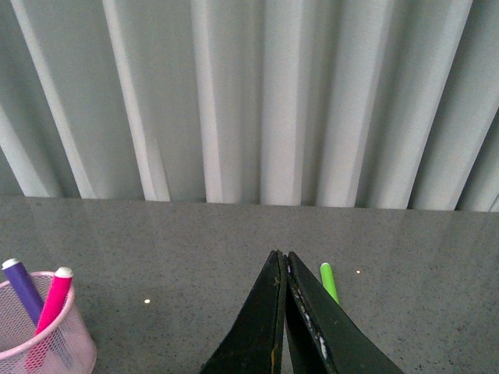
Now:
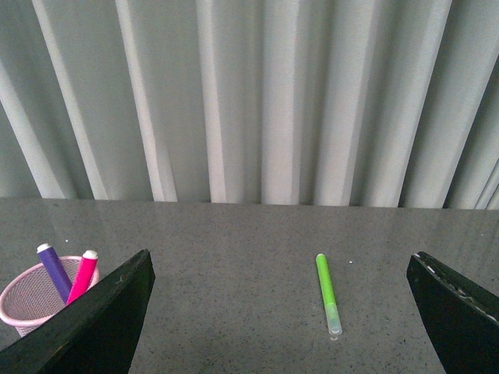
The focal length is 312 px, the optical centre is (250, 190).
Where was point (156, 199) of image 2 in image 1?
[147, 198]
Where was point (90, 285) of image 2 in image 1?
[64, 308]
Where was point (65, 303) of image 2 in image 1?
[36, 329]
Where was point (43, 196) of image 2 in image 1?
[25, 194]
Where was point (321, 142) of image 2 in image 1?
[326, 138]
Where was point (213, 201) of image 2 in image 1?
[208, 201]
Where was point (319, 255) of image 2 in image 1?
[323, 264]
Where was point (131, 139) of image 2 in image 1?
[120, 133]
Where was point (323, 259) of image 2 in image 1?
[328, 268]
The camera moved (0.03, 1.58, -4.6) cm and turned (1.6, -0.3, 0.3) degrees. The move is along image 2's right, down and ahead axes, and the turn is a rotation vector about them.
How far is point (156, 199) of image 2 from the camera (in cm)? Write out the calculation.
Same point in image 1: (147, 198)
Lens distortion: small
Corrected for the turn = (147, 198) rotated by (-1.6, 0.3, -0.3) degrees = (149, 207)
Disparity in y = 207 − 199 = 8 px, too small to triangulate
Depth ≈ 66.7 cm
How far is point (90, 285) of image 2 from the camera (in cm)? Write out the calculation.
Same point in image 1: (64, 308)
Lens distortion: small
Corrected for the turn = (64, 308) rotated by (-1.6, 0.3, -0.3) degrees = (65, 319)
Disparity in y = 319 − 285 = 34 px
Pixels from centre = 319 − 190 = 129 px
Depth = (focal length × move down − pixels from centre × move ahead) ÷ disparity = (312 × 1.58 − 129 × (-4.6)) ÷ 34 = (492.96 − (-593.4)) ÷ 34 = 1086.36 ÷ 34 = 32.0 cm
